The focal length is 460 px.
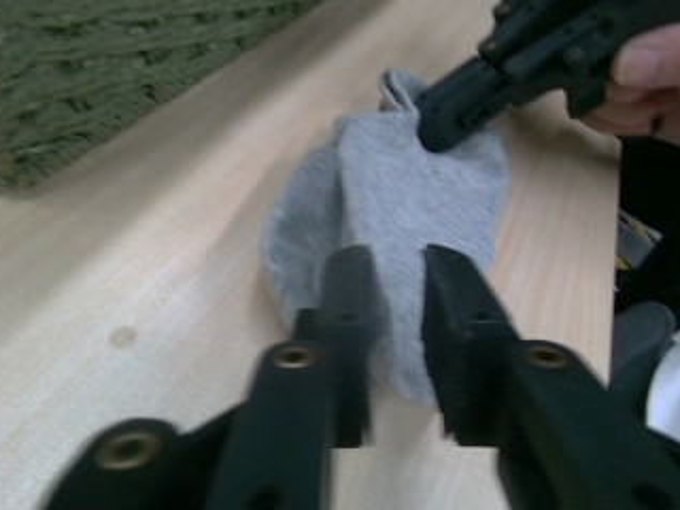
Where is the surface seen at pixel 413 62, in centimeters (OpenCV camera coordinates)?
(4.2, -10.9, 26.0)

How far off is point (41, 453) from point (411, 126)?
0.164 metres

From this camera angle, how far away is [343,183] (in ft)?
0.533

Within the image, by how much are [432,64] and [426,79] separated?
2.0 cm

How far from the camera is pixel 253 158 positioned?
17.5cm

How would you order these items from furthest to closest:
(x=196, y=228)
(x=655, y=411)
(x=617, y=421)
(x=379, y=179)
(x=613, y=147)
(x=613, y=147) → (x=655, y=411) → (x=379, y=179) → (x=196, y=228) → (x=617, y=421)

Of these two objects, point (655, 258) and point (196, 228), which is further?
point (655, 258)

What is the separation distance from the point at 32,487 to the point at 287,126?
0.145 metres

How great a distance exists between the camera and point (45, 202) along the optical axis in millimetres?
135

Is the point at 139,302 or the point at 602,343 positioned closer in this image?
the point at 139,302

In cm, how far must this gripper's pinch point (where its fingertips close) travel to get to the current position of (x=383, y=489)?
5.8

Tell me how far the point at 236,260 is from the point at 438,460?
86 millimetres

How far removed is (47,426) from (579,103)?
0.218 meters

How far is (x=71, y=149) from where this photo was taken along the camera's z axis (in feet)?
0.461

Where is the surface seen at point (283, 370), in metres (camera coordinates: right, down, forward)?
(-0.008, 0.016, 0.066)

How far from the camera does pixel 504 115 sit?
0.266m

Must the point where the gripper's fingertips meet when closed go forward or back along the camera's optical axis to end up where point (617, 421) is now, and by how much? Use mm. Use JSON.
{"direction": "back", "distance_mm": 58}

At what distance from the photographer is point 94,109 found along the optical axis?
0.140 metres

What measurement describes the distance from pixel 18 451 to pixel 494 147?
206 mm

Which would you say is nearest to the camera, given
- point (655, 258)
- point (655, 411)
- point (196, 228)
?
point (196, 228)

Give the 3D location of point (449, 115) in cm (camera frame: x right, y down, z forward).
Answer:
(4.6, -5.8, 19.1)

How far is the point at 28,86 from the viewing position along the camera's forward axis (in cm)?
11.5

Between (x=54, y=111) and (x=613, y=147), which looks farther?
(x=613, y=147)

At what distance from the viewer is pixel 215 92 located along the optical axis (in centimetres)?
18.7

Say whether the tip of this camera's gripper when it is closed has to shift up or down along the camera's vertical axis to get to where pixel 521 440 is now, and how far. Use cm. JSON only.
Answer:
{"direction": "down", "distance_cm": 1.9}

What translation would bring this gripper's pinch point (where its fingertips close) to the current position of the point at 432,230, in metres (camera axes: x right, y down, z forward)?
(0.023, -0.017, 0.061)

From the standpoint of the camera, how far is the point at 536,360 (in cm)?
6.8
